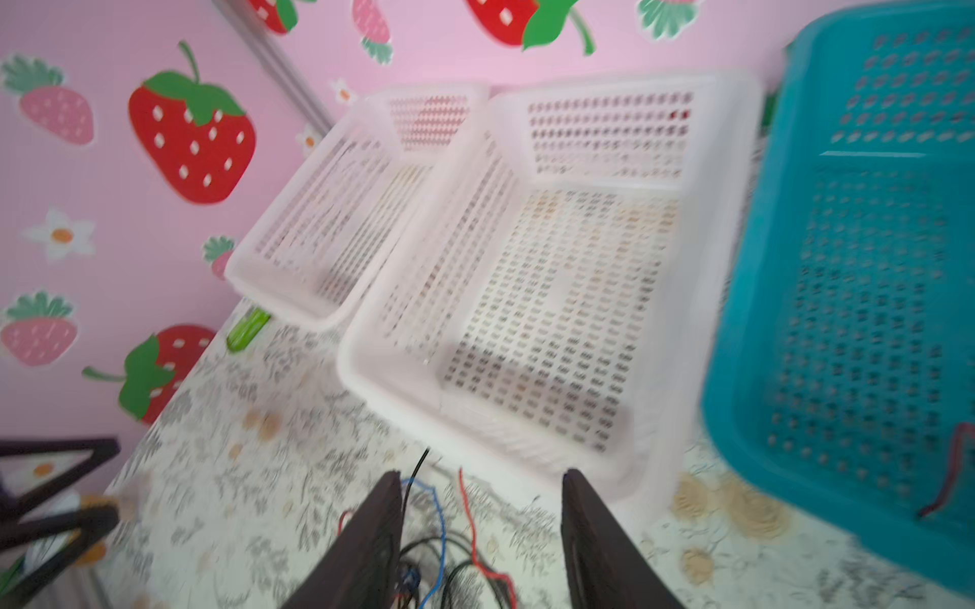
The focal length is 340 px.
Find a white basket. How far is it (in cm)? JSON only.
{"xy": [310, 257], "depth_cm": 52.0}
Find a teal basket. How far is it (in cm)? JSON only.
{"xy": [841, 387], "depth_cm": 23.7}
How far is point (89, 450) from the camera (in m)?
0.27
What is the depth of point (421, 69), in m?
0.53
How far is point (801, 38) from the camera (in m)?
0.27
